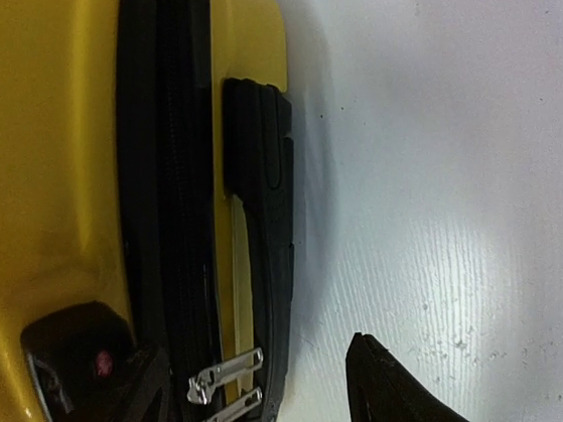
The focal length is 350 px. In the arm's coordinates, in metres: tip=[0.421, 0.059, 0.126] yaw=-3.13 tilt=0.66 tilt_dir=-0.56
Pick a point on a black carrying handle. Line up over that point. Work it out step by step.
Black carrying handle: at (269, 200)
Where the gripper would land: (374, 242)
Gap right in the image ≈ -0.035 m
Gap up in the image ≈ 0.034 m
Image right, in the arm's axes = (cos(yaw), sin(yaw)) = (cos(-3.13), sin(-3.13)) = (-1.000, -0.012)
Image up, in the arm's axes = (-sin(yaw), cos(yaw)) = (0.012, -1.000)
Move = gap right × image right + gap up × image up = -0.035 × (-1.000, -0.012) + 0.034 × (0.012, -1.000) = (0.035, -0.034) m
New position = tip + move = (0.421, 0.059) + (0.035, -0.034) = (0.456, 0.025) m
Distance to move = √(0.035² + (-0.034)²) = 0.049 m
Lined up to begin with (within 0.02 m)? 0.049 ≥ 0.02, so no
